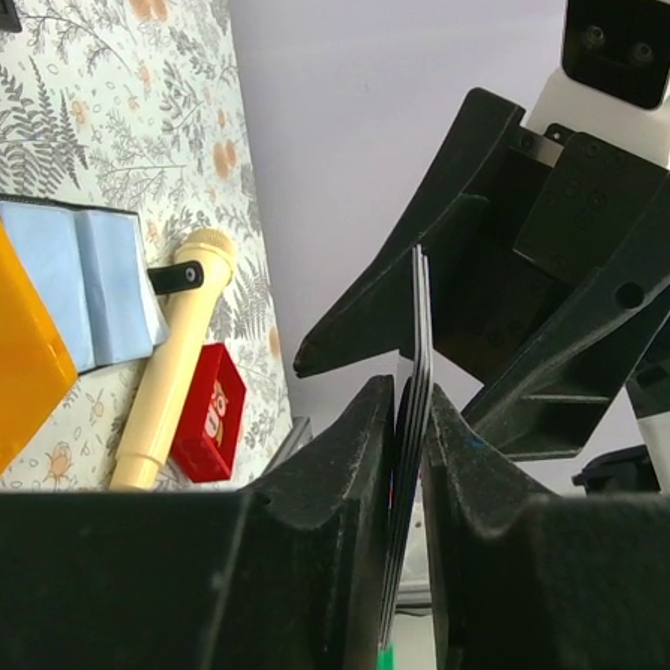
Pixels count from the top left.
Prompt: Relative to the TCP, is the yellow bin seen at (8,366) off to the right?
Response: No

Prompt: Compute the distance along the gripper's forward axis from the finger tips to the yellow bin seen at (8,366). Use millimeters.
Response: 43 millimeters or so.

